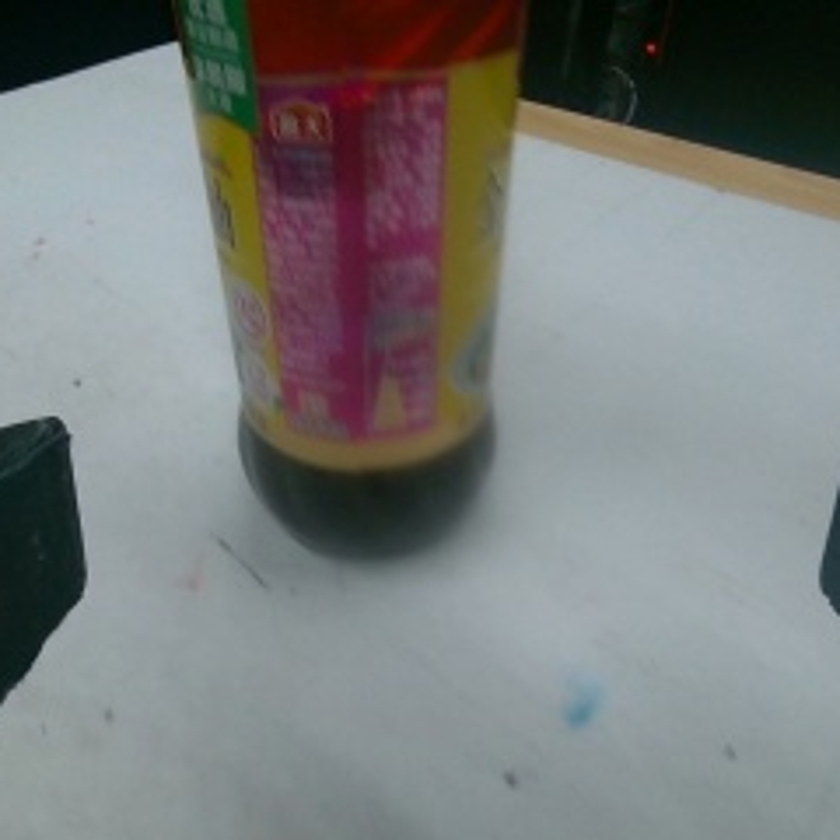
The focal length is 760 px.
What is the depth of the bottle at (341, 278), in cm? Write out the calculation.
Physical span: about 5.5 cm
Opposite edges: (222, 278), (498, 278)
Apparent span = 498 - 222 = 276 px
Distance = focal length * physical span / apparent span = 760 * 5.5 / 276 = 15.1 cm
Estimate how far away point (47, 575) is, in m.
0.078
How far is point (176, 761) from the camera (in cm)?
15.4
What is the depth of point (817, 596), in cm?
18.2
